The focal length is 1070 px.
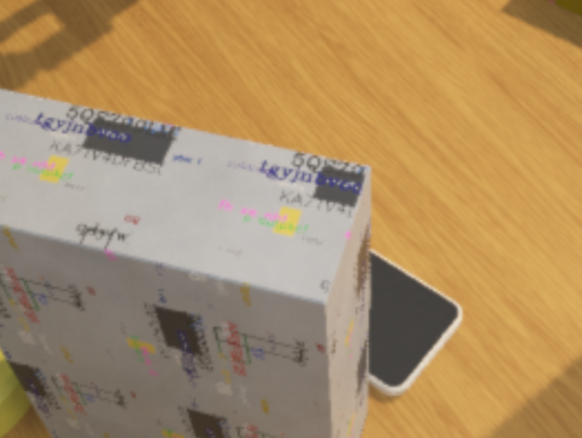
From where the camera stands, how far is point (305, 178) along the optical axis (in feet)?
1.290

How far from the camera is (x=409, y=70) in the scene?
0.713 m

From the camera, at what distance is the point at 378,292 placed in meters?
0.608

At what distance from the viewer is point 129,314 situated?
16.39 inches

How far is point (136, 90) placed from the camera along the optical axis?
2.350 feet

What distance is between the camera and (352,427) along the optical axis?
51.8 cm

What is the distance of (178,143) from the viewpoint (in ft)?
1.332

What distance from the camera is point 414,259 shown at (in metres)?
0.629
